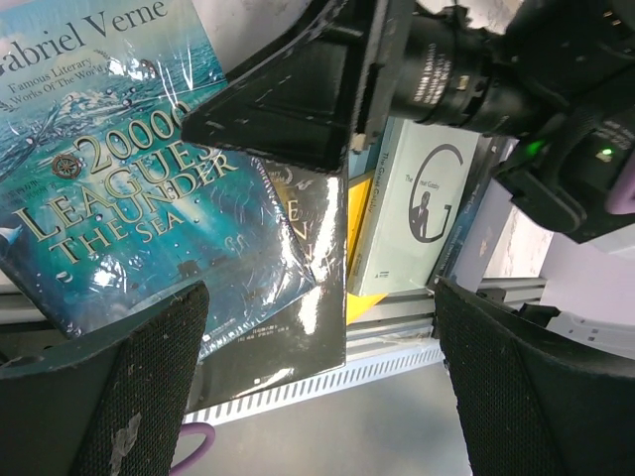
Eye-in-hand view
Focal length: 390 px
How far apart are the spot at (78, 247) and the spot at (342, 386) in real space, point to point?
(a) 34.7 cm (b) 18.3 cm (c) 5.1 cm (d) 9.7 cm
(a)
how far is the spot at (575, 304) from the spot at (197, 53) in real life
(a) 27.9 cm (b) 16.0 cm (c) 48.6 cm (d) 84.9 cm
(d)
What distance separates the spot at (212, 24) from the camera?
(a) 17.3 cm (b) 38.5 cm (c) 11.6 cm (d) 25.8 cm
(d)
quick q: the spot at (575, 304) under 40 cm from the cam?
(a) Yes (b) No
(b)
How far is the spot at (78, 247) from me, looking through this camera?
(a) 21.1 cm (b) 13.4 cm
(a)
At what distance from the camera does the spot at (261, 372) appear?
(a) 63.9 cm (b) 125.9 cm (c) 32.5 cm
(c)
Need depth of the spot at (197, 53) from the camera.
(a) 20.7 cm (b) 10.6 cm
(a)
